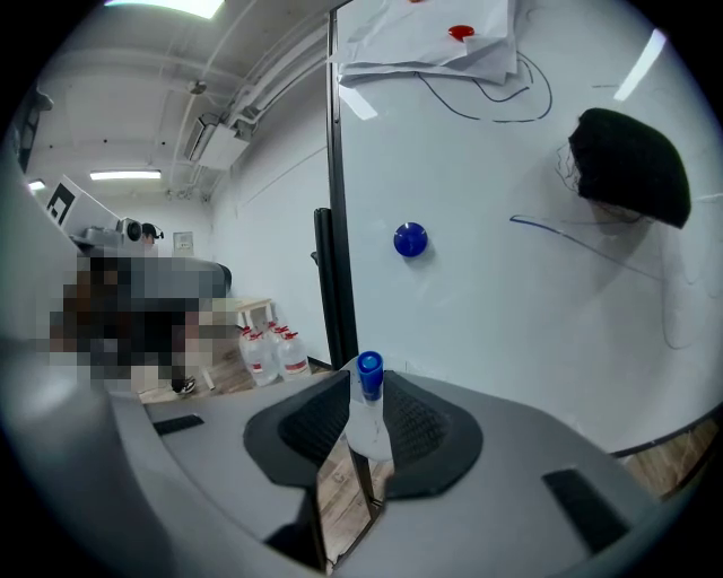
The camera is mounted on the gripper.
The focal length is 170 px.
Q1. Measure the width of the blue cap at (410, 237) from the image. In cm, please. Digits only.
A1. 2.9

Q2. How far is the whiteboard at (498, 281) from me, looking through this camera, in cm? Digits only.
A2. 11.3

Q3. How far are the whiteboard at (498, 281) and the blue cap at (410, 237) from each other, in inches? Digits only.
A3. 3.1

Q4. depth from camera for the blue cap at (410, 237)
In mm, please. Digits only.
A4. 136

